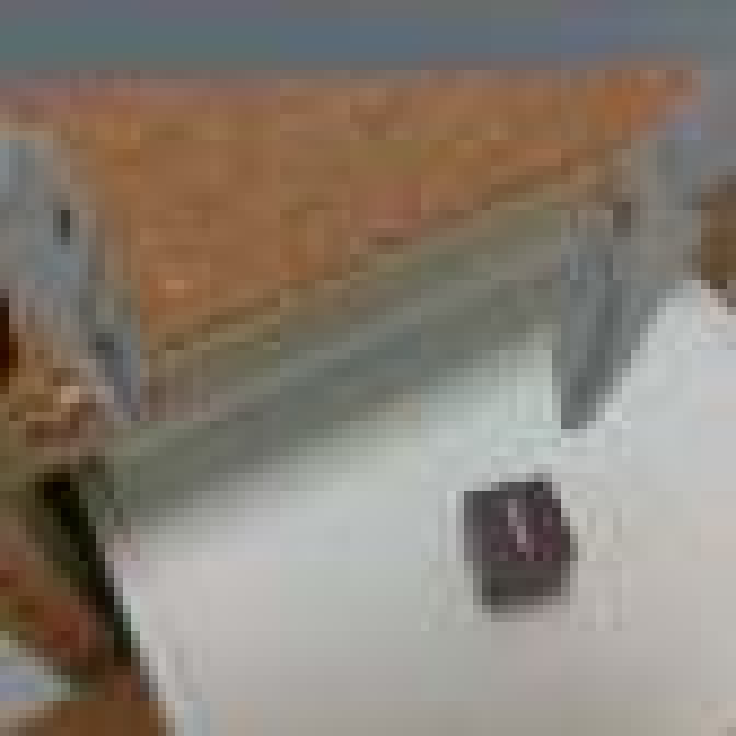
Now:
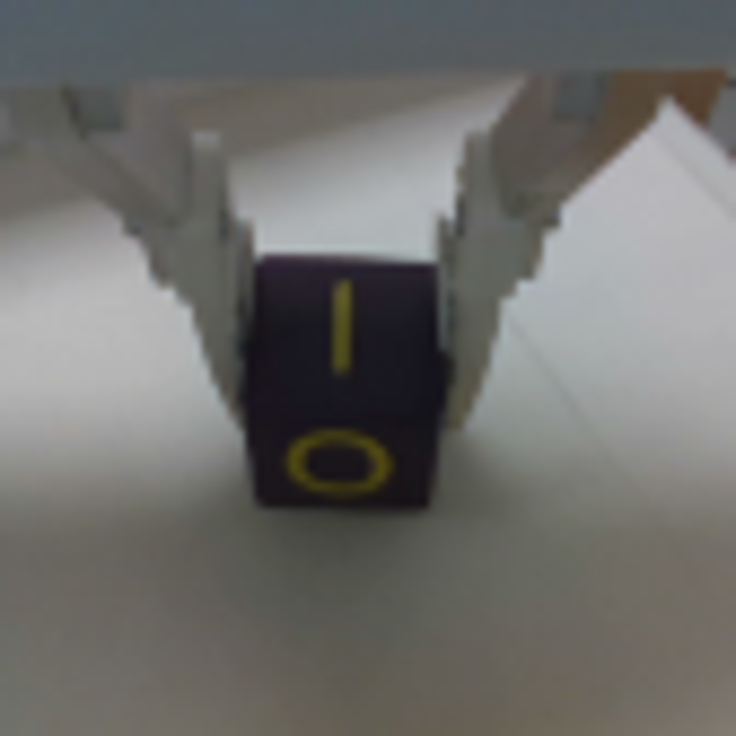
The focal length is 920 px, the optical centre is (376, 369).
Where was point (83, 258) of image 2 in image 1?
[388, 443]
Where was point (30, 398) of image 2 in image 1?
[387, 532]
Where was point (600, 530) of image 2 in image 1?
[684, 584]
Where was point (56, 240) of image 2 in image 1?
[372, 433]
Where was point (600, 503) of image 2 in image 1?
[683, 569]
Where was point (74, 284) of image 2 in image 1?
[389, 461]
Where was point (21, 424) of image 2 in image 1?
[386, 547]
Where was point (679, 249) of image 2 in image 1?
[715, 409]
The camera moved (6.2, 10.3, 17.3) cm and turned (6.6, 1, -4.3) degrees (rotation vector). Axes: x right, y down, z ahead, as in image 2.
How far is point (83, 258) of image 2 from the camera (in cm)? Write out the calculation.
Same point in image 1: (388, 443)
Lens distortion: small
Without the rotation = (388, 443) rotated by (-6.6, -1, 4.3) degrees = (362, 551)
Parallax in y = 551 - 258 = 293 px
Pixels from centre = 551 - 369 = 182 px
Depth = (focal length * move down - pixels from centre * move ahead) / parallax = (920 * 10.3 - 182 * 17.3) / 293 = (9476 - 3148.6) / 293 = 6327.4 / 293 = 21.6 cm
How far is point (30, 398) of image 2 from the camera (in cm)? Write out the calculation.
Same point in image 1: (387, 532)
Lens distortion: small
Without the rotation = (387, 532) rotated by (-6.6, -1, 4.3) degrees = (354, 644)
Parallax in x = 354 - 30 = 324 px
Pixels from centre = 354 - 376 = -22 px
Depth = (focal length * move right - pixels from centre * move ahead) / parallax = (920 * 6.2 - (-22) * 17.3) / 324 = (5704 - (-380.6)) / 324 = 6084.6 / 324 = 18.8 cm
